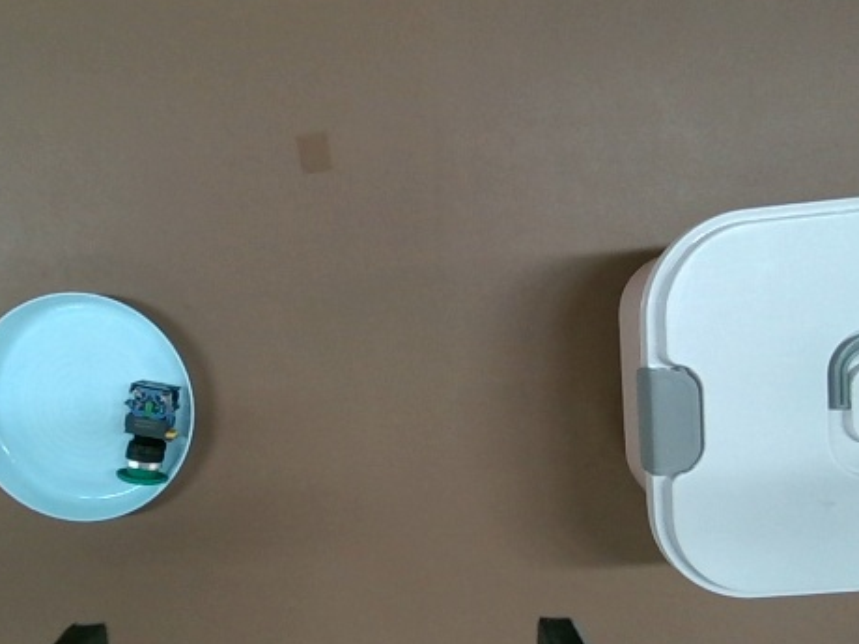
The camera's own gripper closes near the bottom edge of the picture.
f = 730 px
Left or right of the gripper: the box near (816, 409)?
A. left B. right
B

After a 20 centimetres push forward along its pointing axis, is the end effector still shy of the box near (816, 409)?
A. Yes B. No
A

